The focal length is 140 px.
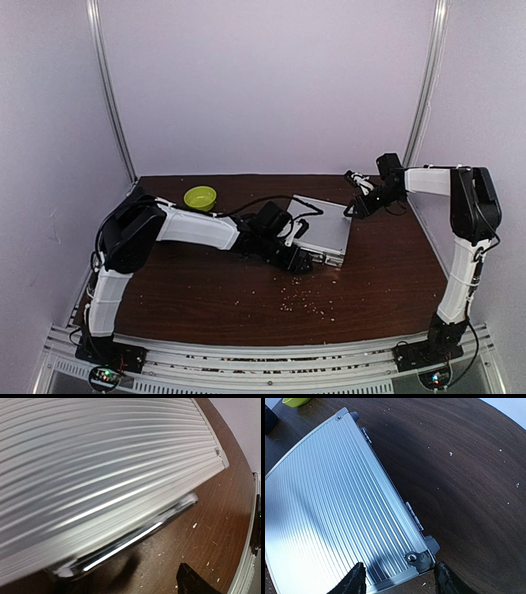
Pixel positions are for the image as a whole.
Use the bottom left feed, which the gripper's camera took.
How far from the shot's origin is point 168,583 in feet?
0.41

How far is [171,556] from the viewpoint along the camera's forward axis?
0.436 feet

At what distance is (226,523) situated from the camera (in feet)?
0.65

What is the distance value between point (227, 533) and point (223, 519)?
0.03m

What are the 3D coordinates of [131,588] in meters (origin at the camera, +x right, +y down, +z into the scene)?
(-0.003, 0.080, 0.108)

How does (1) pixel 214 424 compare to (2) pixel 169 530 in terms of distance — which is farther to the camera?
(1) pixel 214 424

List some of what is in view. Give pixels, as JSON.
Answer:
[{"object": "chrome bar", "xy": [122, 547]}, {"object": "lid", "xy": [102, 459]}]

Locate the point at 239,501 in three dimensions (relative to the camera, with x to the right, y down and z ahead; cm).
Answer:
(23.0, 0.3, 23.9)

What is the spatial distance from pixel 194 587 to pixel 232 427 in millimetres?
463

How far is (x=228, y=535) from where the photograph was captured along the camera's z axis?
19.5 centimetres

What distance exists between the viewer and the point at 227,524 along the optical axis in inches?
7.77

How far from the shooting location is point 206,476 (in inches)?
3.12

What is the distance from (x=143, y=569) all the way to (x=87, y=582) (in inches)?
2.15

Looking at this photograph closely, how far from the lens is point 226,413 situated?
300 mm

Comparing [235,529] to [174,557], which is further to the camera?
[235,529]

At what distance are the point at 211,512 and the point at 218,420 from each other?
0.916 feet

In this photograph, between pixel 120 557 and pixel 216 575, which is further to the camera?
pixel 216 575

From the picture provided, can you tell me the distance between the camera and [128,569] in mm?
111
